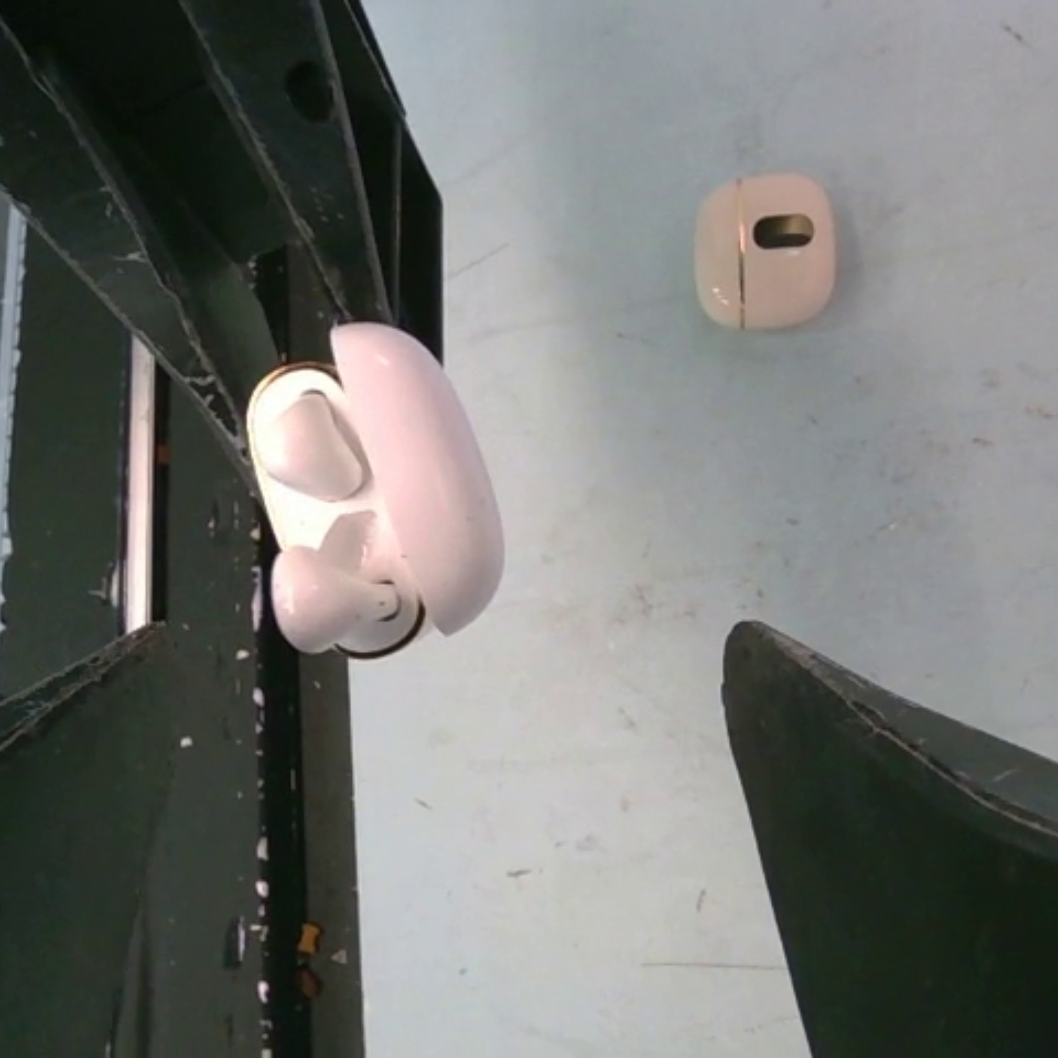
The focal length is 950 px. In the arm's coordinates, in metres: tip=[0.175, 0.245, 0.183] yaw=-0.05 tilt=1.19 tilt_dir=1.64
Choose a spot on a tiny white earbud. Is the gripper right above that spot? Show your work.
Tiny white earbud: at (325, 600)
Going straight down, the gripper lands at: (448, 644)
Error right in the picture ≈ -0.019 m
Error up in the picture ≈ 0.008 m
Picture right, in the arm's axes = (cos(yaw), sin(yaw)) = (cos(-0.05), sin(-0.05)) = (0.999, -0.050)
Picture up, in the arm's axes = (-sin(yaw), cos(yaw)) = (0.050, 0.999)
Move = error right × picture right + error up × picture up = -0.019 × (0.999, -0.050) + 0.008 × (0.050, 0.999) = (-0.019, 0.009) m
Goal = tip + move = (0.175, 0.245) + (-0.019, 0.009) = (0.156, 0.254) m
Length of the move = √((-0.019)² + 0.009²) = 0.021 m
Lined up (within 0.02 m)? 0.021 ≥ 0.02, so no
